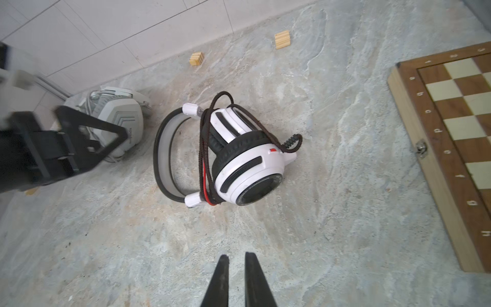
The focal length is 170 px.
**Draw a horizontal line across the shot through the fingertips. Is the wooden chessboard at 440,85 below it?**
No.

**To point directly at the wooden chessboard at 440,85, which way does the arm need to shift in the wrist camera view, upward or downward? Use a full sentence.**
Seen from the hand camera, aiming at the wooden chessboard at 440,85 calls for a shift up.

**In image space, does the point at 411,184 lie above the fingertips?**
Yes.

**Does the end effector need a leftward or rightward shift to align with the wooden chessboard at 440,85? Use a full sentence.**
In this image, the wooden chessboard at 440,85 sits on the gripper's right.

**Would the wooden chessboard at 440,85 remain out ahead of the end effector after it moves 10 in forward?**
No

